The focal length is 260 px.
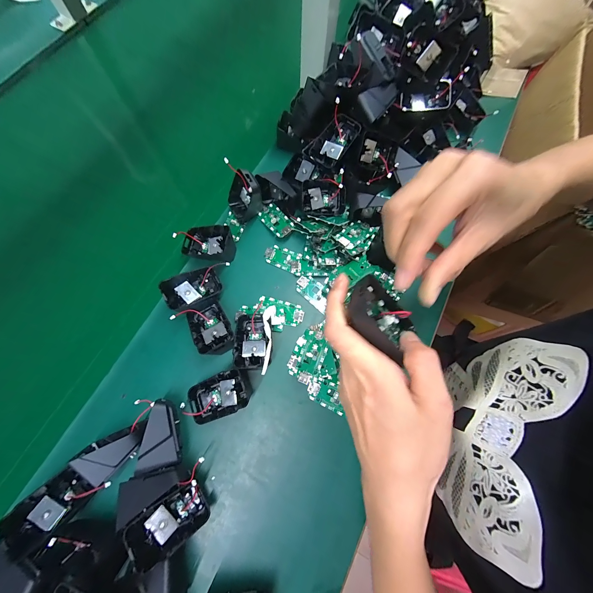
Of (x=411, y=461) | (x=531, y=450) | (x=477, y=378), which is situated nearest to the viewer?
(x=411, y=461)

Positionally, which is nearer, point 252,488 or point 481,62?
point 252,488

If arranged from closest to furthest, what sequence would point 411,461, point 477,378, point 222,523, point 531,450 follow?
1. point 411,461
2. point 531,450
3. point 477,378
4. point 222,523

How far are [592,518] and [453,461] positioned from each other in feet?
0.280

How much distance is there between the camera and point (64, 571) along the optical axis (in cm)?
25.0

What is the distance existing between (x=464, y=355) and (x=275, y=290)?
0.245m

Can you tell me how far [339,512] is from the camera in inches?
10.66

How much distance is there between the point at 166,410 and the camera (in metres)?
0.278

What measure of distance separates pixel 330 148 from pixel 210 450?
1.383ft

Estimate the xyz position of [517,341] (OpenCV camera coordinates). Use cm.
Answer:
(19.9, 4.0, 23.0)

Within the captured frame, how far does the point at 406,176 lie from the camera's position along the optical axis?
0.376 metres

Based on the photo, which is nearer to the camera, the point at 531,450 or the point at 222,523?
the point at 531,450

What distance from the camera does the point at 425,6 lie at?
348mm

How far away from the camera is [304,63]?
0.386 meters

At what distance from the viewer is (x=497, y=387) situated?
22.1 cm

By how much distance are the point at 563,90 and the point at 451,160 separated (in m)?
0.439

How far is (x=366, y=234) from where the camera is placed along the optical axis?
1.182 ft

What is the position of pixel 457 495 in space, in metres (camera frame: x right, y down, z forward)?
(0.131, 0.161, 0.207)

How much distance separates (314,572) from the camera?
25.5 centimetres

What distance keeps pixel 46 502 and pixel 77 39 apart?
0.836 metres

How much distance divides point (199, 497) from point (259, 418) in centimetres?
9.8

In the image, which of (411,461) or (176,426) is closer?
(411,461)

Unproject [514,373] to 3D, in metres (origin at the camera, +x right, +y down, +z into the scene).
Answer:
(0.183, 0.065, 0.215)
